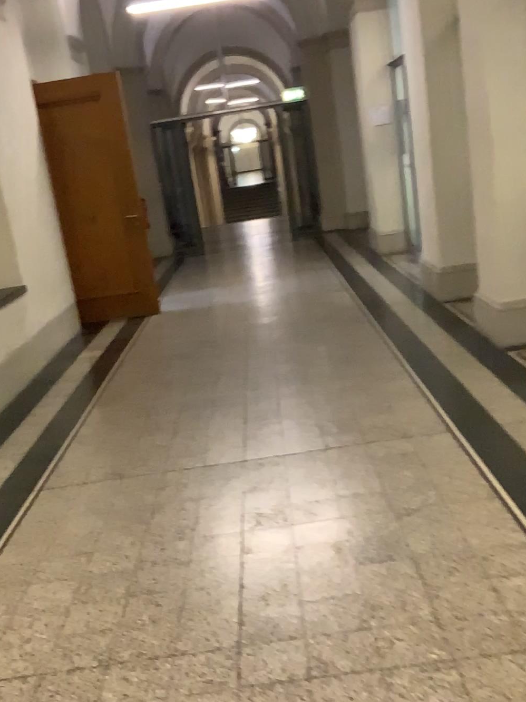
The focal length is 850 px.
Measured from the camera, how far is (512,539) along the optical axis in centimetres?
294

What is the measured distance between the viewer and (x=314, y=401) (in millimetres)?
4841

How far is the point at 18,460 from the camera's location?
15.1 ft

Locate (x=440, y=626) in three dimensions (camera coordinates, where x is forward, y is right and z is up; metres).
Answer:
(2.47, 0.52, -0.81)

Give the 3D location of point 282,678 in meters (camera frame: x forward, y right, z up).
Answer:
(2.33, 0.06, -0.91)

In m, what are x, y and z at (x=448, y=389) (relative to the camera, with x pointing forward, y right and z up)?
(4.73, 1.04, -0.22)

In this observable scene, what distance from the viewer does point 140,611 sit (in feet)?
9.18

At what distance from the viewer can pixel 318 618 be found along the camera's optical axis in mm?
2602

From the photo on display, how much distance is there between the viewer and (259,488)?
12.2 feet

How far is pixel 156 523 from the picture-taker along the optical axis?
11.5ft

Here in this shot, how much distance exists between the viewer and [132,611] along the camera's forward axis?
2.81 m

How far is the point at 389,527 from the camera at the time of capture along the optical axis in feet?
10.4
